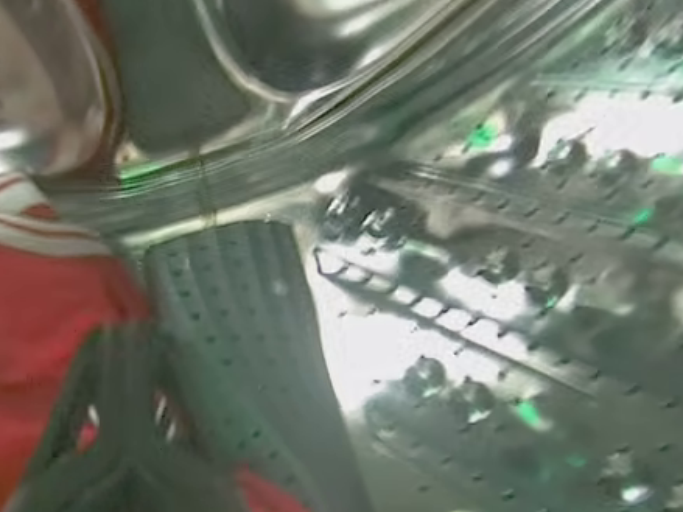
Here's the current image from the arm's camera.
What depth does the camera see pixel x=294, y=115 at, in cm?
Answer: 33.2 cm
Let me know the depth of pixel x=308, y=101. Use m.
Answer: 0.331 m
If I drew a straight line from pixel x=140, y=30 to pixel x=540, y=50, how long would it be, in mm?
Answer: 148 mm
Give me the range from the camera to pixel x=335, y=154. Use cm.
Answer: 33.3 cm
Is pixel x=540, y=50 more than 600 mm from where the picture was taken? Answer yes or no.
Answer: No
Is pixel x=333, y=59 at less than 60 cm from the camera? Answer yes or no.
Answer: Yes
